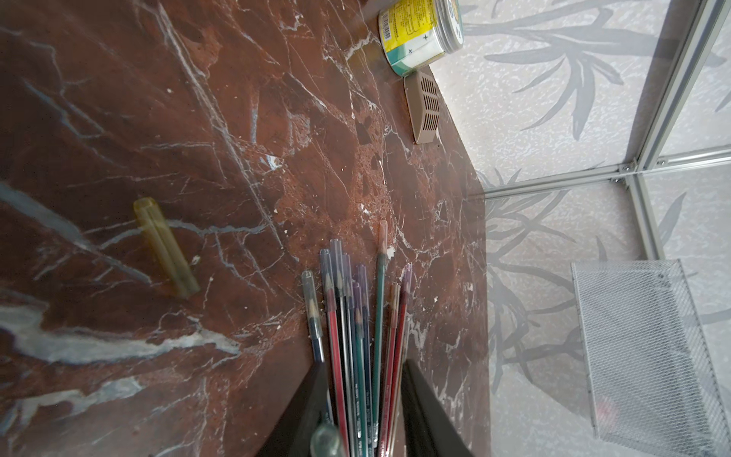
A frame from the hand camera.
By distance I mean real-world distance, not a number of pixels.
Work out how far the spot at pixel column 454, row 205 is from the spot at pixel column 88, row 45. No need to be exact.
It comes to 54 cm.
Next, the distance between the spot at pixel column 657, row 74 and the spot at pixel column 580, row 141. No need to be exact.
It comes to 18 cm.
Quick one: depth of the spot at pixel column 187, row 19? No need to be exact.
14 cm from the camera.
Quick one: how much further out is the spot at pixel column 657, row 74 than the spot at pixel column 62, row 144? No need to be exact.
Roughly 38 cm farther from the camera.
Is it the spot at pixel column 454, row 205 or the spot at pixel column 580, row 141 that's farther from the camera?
Farther: the spot at pixel column 580, row 141
